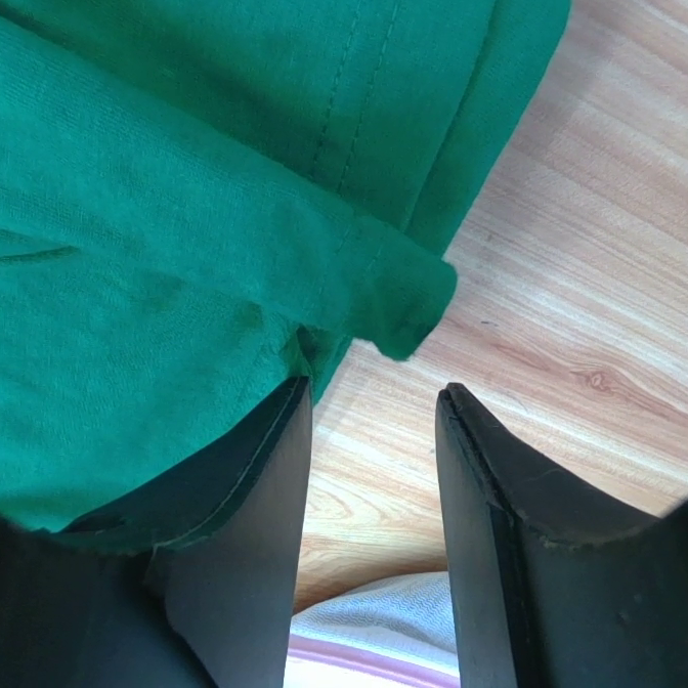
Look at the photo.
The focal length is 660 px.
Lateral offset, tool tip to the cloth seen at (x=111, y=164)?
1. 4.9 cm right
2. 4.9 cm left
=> 2.
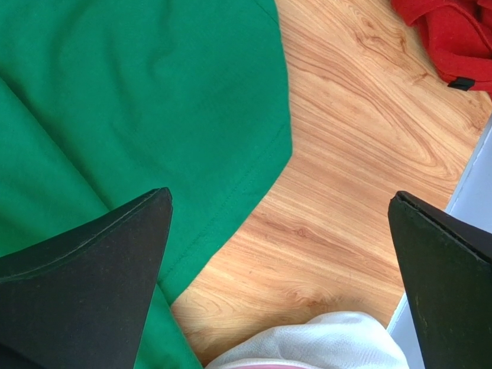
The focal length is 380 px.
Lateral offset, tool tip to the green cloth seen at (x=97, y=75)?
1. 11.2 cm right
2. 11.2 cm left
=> 2.
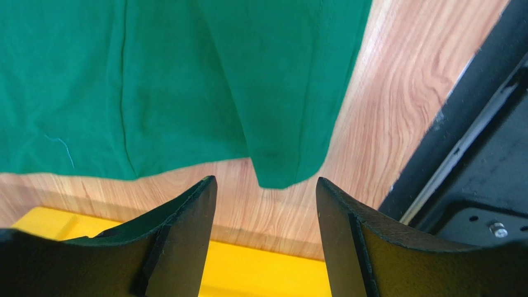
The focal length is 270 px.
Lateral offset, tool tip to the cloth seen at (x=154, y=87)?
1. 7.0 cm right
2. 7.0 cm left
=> 2.
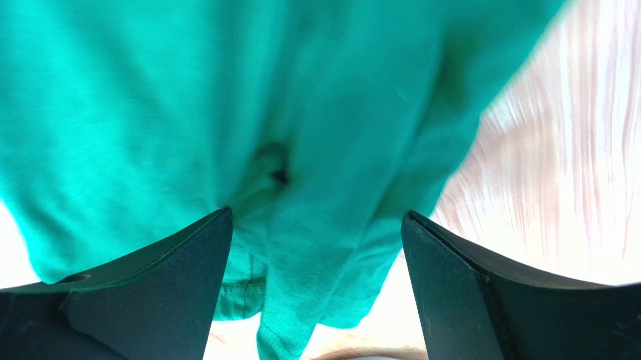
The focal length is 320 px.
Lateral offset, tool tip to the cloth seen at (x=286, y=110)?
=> 1.2 cm left
